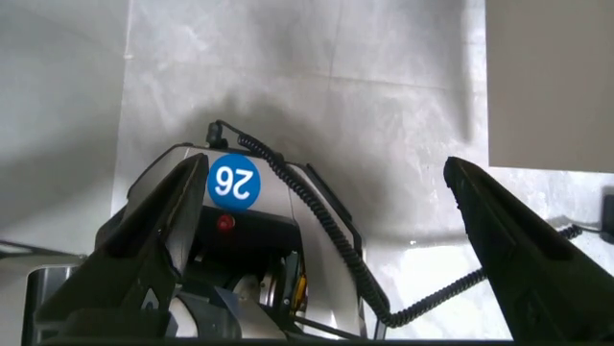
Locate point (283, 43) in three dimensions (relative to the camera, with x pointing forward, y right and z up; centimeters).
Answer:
(77.0, -5.1, 30.8)

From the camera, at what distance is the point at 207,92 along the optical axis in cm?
81.6

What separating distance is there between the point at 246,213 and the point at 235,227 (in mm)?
31

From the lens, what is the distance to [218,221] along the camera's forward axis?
531 mm

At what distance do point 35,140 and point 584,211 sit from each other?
1.15 m

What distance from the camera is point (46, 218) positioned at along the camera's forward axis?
28.28 inches

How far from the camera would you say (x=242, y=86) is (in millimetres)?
792

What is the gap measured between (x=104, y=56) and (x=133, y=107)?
141 millimetres

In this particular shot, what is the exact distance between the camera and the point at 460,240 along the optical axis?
0.68m

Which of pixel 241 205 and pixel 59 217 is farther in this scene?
pixel 59 217

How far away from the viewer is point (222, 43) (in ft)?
2.65

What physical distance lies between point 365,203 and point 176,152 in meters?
0.42

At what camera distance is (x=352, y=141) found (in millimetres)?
730

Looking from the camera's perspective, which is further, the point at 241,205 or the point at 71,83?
the point at 71,83

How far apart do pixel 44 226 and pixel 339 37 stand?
80.7cm

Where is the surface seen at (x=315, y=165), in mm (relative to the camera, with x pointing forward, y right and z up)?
(746, 25, 10)

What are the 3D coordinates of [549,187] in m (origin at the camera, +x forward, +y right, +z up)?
(0.636, 0.500, -0.038)

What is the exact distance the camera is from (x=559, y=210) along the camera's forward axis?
63.1 centimetres

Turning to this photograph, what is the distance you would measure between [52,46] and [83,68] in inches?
3.15

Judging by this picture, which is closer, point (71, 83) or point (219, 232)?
point (219, 232)

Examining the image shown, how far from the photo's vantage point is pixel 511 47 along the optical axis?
48.1 cm
